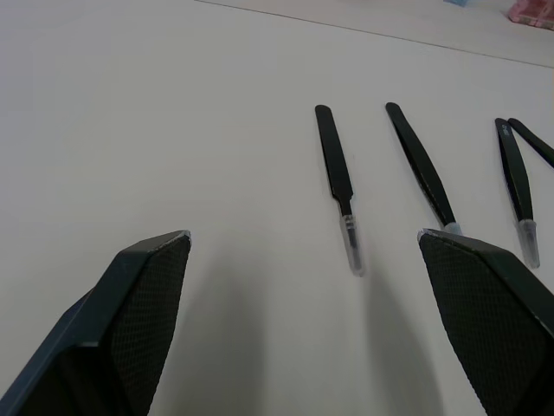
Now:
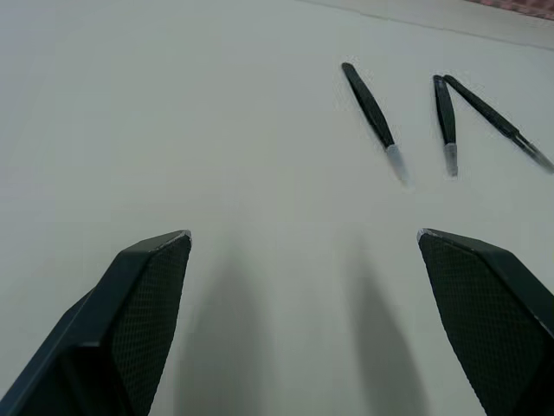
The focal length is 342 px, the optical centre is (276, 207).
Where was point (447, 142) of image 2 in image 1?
[521, 217]
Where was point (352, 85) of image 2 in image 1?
[397, 130]
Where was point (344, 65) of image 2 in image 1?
[389, 105]
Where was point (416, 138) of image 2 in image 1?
[480, 207]
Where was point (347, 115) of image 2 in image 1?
[392, 173]
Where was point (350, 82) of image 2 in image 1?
[394, 126]
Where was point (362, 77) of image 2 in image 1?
[409, 123]
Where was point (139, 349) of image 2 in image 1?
on the gripper
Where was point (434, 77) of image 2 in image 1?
[497, 121]
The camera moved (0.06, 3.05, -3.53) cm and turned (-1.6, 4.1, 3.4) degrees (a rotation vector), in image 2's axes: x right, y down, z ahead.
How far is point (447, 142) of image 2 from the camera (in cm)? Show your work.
In image 1: (521, 217)
Lens distortion: small
Without the rotation = (521, 217) rotated by (1.6, -4.1, -3.4) degrees = (486, 194)
Shift in y = 194 - 142 = 52 px
Pixels from centre = 194 - 207 = -13 px
Depth = (focal length * move down - pixels from centre * move ahead) / shift = (342 * 3.05 - (-13) * (-3.53)) / 52 = (1043.1 - 45.89) / 52 = 997.21 / 52 = 19.2 cm
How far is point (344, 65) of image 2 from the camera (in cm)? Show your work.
In image 1: (389, 105)
Lens distortion: small
Without the rotation = (389, 105) rotated by (1.6, -4.1, -3.4) degrees = (357, 91)
Shift in y = 91 - 65 = 26 px
Pixels from centre = 91 - 207 = -116 px
Depth = (focal length * move down - pixels from centre * move ahead) / shift = (342 * 3.05 - (-116) * (-3.53)) / 26 = (1043.1 - 409.48) / 26 = 633.62 / 26 = 24.4 cm
